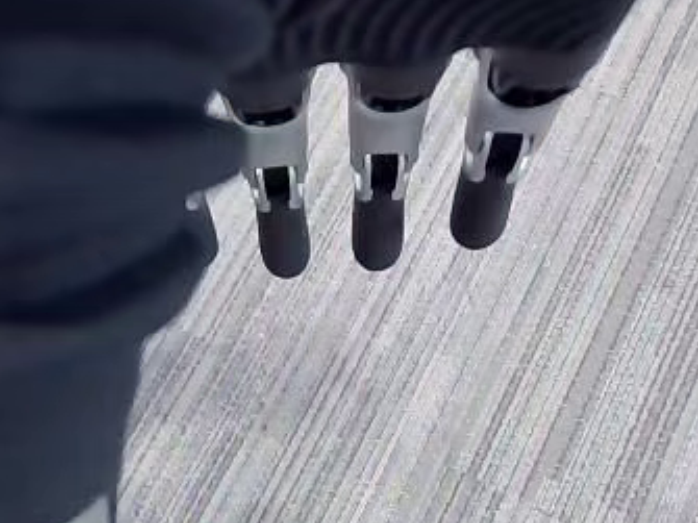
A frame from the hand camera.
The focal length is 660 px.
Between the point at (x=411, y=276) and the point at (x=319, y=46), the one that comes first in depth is the point at (x=319, y=46).
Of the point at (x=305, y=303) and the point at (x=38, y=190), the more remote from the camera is the point at (x=305, y=303).
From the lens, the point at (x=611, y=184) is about 757 millimeters away.
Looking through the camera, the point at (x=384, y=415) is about 651 millimeters away.
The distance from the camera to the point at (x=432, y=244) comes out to 737 millimeters.
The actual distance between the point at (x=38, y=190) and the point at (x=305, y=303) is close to 668 millimeters.
